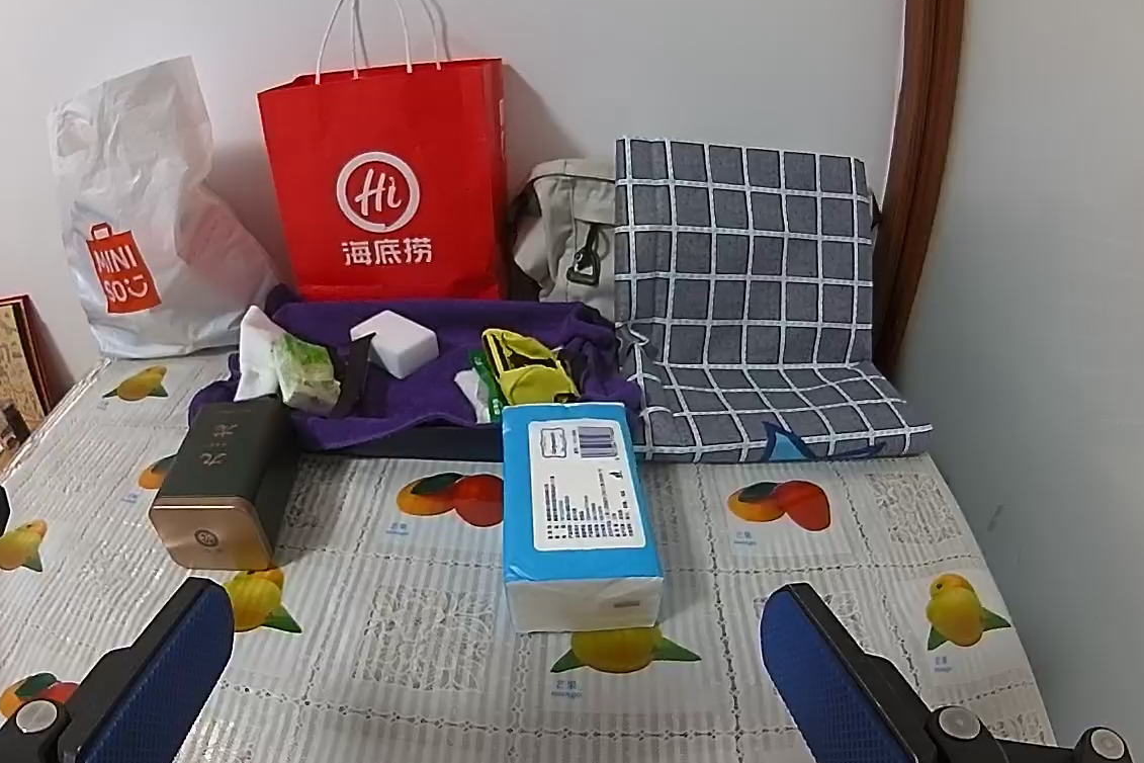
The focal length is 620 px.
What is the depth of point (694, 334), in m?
0.558
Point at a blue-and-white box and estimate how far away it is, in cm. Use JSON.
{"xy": [578, 541], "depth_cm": 34.5}
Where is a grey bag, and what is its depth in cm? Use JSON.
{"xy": [566, 199], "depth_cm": 58.9}
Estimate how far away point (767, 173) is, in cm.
52.6
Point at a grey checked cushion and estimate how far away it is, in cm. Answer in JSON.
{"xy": [740, 249], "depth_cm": 53.5}
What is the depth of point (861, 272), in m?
0.535
